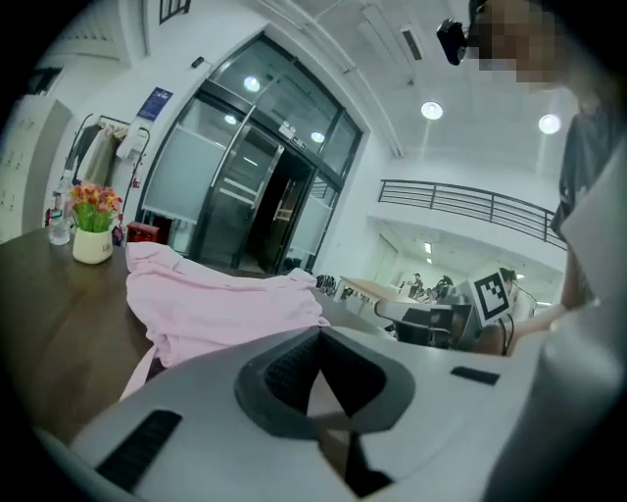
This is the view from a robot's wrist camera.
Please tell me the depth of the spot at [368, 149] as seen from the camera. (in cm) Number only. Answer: 339.2
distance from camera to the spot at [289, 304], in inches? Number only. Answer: 17.5
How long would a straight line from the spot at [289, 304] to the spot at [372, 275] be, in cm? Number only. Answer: 596.1
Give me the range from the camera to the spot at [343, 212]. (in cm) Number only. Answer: 341.4
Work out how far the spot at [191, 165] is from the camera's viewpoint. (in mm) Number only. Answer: 1559
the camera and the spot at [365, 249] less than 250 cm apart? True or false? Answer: false
